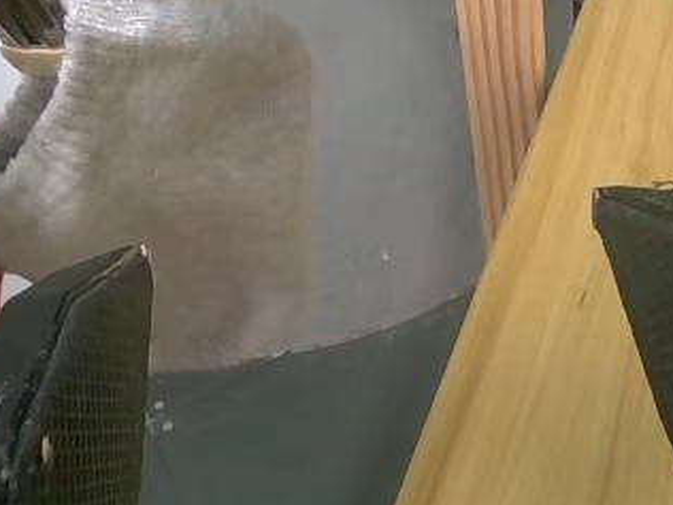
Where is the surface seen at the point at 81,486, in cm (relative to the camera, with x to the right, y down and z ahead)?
(-2.2, 2.0, 7.4)

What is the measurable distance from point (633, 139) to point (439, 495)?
0.648 ft

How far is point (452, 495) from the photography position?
0.28m

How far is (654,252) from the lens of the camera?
9.1 centimetres

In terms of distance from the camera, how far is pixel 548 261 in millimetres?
346

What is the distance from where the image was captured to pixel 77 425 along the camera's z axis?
0.07 metres

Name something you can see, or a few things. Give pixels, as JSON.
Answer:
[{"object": "light grey sock", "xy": [186, 141]}]

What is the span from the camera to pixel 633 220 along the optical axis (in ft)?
0.31

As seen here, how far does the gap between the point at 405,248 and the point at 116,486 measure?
0.80 meters

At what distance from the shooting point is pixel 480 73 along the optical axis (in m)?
0.48

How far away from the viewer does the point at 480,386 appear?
31.1 cm

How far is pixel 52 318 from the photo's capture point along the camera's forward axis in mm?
79

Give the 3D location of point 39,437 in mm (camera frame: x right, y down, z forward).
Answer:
(-23, 15, 67)
